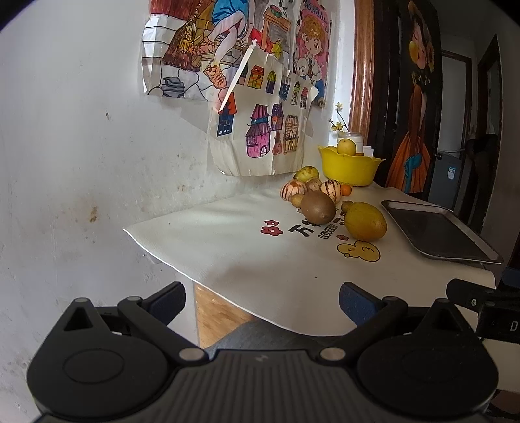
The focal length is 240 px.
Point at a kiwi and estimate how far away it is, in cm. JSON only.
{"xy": [318, 209], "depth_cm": 36.2}
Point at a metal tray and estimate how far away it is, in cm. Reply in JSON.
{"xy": [437, 234], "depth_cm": 38.9}
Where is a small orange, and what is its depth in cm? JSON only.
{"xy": [349, 191], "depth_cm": 58.1}
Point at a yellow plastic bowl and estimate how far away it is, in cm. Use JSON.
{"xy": [356, 170], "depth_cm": 64.6}
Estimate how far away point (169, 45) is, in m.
0.24
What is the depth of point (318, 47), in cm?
57.0
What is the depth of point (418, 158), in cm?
116.9
